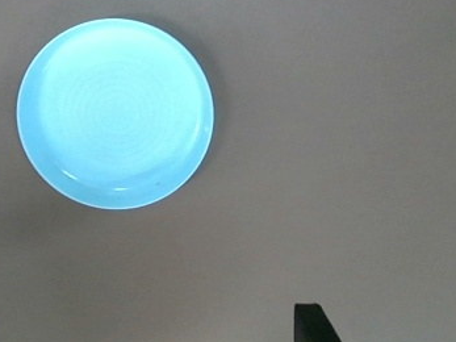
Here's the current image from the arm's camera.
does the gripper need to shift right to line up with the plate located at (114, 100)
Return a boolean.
false
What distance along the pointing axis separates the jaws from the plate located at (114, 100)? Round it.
about 34 centimetres
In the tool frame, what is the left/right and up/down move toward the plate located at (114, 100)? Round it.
left by 5 centimetres, up by 5 centimetres
